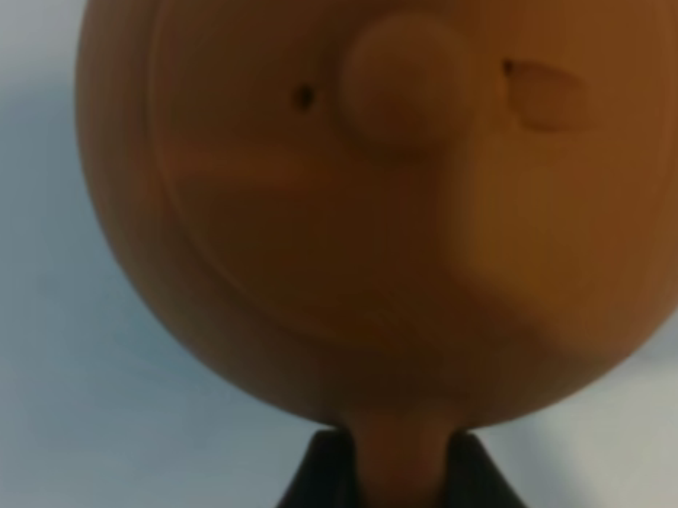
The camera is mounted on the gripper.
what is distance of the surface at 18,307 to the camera Approximately 18.7 centimeters
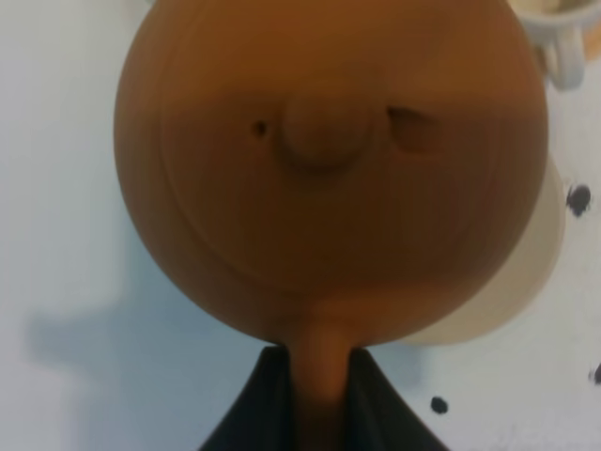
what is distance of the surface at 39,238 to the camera Approximately 31.1 centimeters
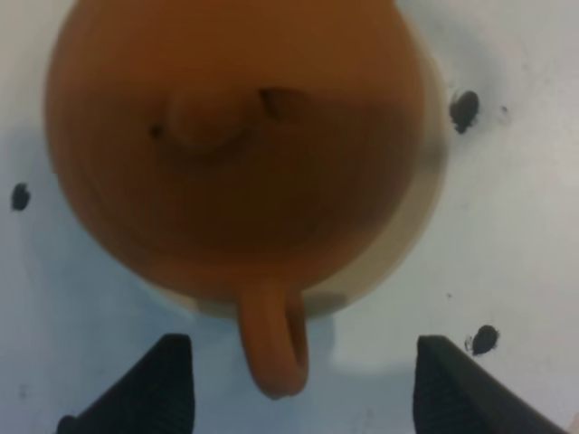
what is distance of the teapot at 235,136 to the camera Approximately 11.2 centimeters
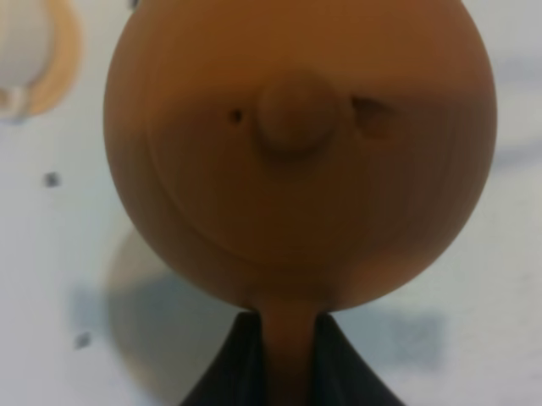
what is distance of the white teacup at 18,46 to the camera Approximately 28.4 centimeters
